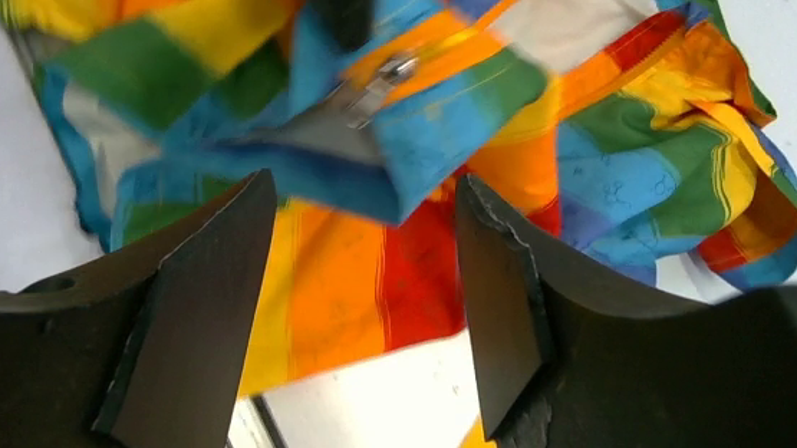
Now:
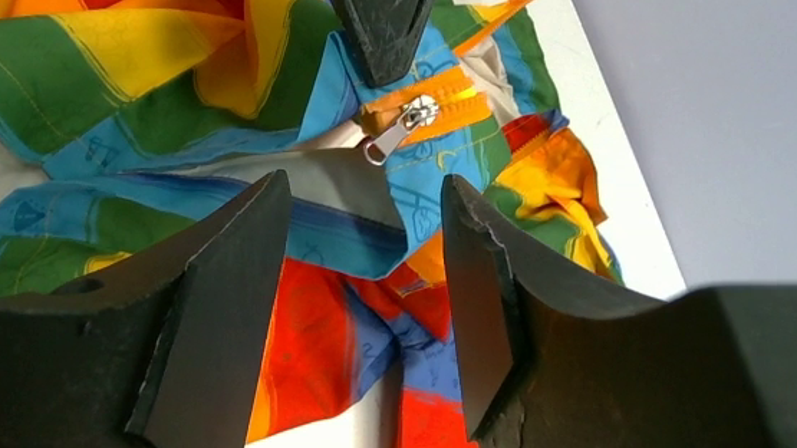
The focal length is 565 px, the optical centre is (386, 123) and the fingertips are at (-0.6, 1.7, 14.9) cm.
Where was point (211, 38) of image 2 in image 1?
[285, 3]
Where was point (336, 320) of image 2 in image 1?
[446, 250]
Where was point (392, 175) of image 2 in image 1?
[383, 134]
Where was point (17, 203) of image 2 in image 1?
[133, 177]
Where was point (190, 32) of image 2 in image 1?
[265, 2]
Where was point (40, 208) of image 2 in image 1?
[151, 179]
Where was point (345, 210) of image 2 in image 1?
[371, 163]
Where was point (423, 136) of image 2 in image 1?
[406, 92]
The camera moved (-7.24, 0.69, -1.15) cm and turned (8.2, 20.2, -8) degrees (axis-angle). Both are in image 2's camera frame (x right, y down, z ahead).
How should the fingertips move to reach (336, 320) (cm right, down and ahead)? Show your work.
In image 1: (446, 250)
Lens distortion: small
Corrected for the turn = (446, 250) rotated by (-8.2, -20.2, 8) degrees = (216, 338)
Parallax in x = 216 − 336 = -120 px
Pixels from centre = 216 − 386 = -170 px
Depth = (focal length × move right − pixels from centre × move ahead) ÷ parallax = (565 × (-7.24) − (-170) × (-1.15)) ÷ (-120) = (-4090.6 − 195.5) ÷ (-120) = -4286.1 ÷ (-120) = 35.7 cm
Right of the camera ≈ -3.2 cm
Down from the camera ≈ 12.6 cm
From the fingertips = (right, down, depth) − fingertips = (-3.2, 12.6, 35.7) − (-0.6, 1.7, 14.9) = (-2.6, 10.9, 20.8) cm
Between the fingers? no
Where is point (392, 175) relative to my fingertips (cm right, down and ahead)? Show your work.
In image 1: (383, 134)
Lens distortion: small
Corrected for the turn = (383, 134) rotated by (-8.2, -20.2, 8) degrees = (166, 204)
Parallax in x = 166 − 392 = -226 px
Pixels from centre = 166 − 386 = -220 px
Depth = (focal length × move right − pixels from centre × move ahead) ÷ parallax = (565 × (-7.24) − (-220) × (-1.15)) ÷ (-226) = (-4090.6 − 253) ÷ (-226) = -4343.6 ÷ (-226) = 19.2 cm
Right of the camera = (x − centre x) × depth ÷ focal length = (392 − 386) × 19.2 ÷ 565 = 0.2 cm
Down from the camera = (y − centre y) × depth ÷ focal length = (175 − 123) × 19.2 ÷ 565 = 1.8 cm
From the fingertips = (right, down, depth) − fingertips = (0.2, 1.8, 19.2) − (-0.6, 1.7, 14.9) = (0.8, 0.1, 4.3) cm
Between the fingers? no
